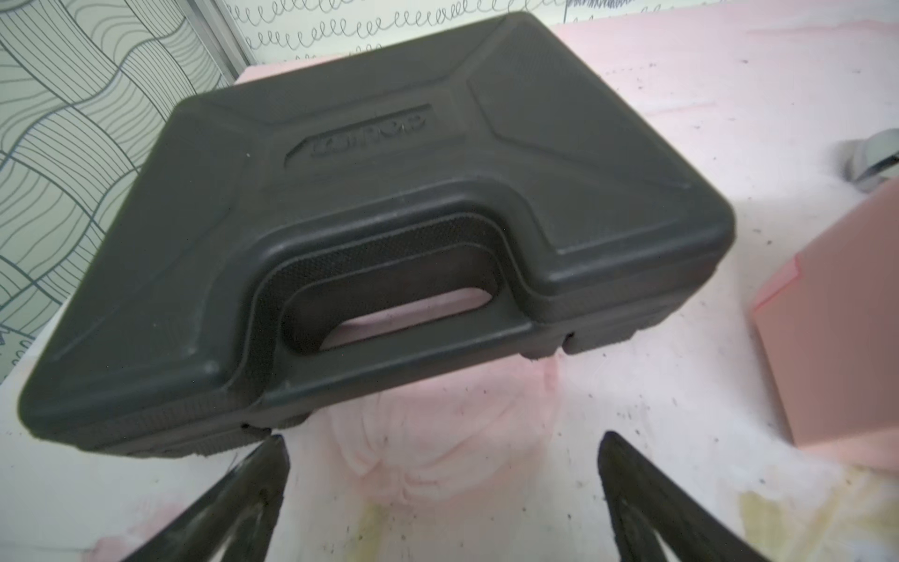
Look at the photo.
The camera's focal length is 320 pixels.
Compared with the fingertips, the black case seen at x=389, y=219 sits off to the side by 2.0 cm to the left.
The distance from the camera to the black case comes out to 11.5 cm.
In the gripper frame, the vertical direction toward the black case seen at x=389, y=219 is up.
